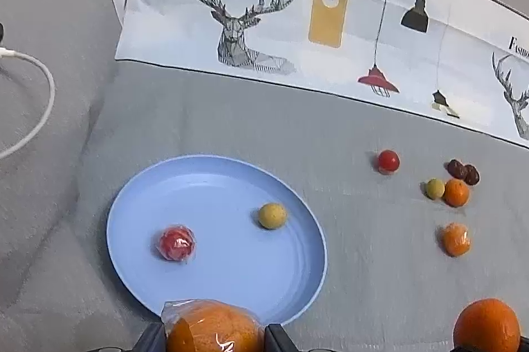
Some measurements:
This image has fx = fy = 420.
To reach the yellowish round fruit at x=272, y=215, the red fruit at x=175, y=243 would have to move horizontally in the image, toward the right.
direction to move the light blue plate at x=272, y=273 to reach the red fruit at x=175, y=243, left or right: left
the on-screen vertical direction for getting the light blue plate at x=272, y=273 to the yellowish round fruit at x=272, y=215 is up
